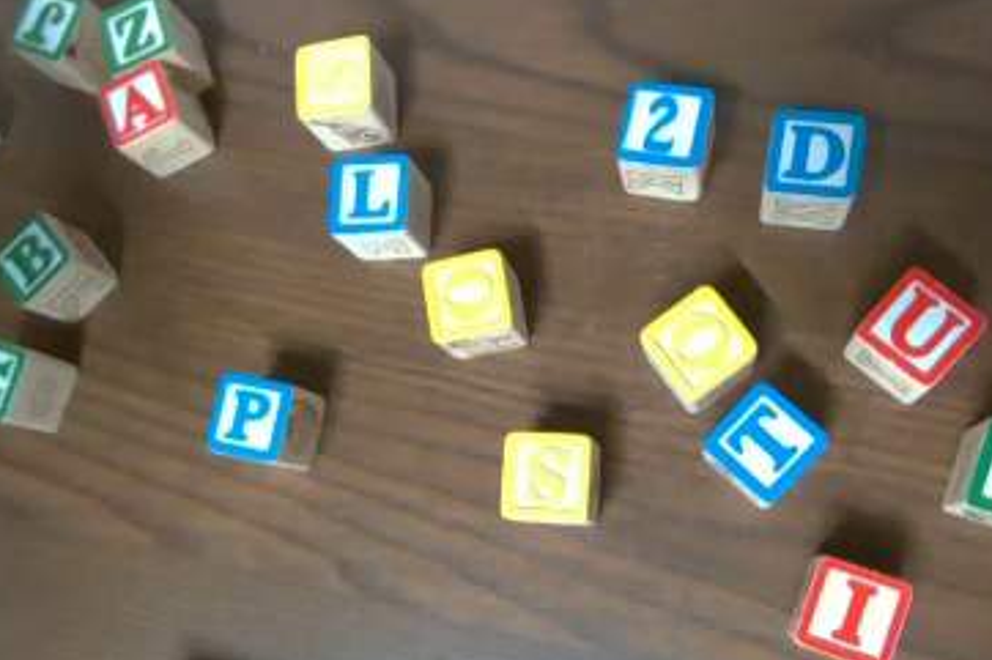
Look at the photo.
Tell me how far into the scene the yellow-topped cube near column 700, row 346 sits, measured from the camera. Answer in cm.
29.9 centimeters
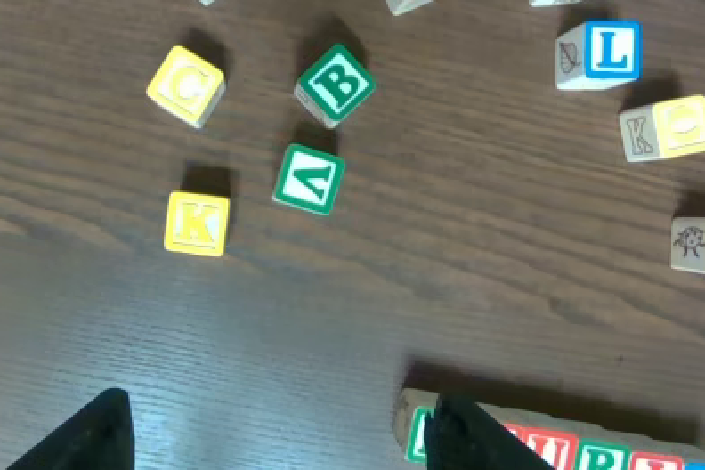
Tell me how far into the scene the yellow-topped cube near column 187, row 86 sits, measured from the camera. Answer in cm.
29.3 centimeters
